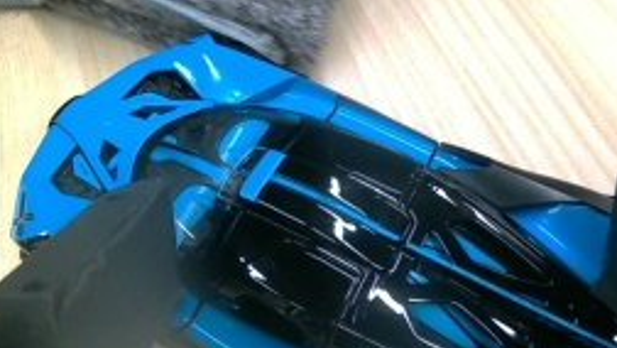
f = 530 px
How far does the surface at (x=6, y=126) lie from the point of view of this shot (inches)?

The depth is 6.1 in.

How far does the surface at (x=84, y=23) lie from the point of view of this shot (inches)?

The depth is 6.8 in.

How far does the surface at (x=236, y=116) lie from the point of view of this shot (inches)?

The depth is 4.5 in.

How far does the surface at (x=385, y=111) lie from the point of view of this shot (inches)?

The depth is 5.8 in.

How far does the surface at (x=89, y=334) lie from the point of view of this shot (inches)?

The depth is 2.5 in.

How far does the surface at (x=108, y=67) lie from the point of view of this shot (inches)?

The depth is 6.4 in.

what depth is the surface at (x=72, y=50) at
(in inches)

6.6 in, roughly.

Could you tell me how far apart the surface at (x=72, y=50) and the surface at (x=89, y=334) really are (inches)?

About 4.9 in apart.

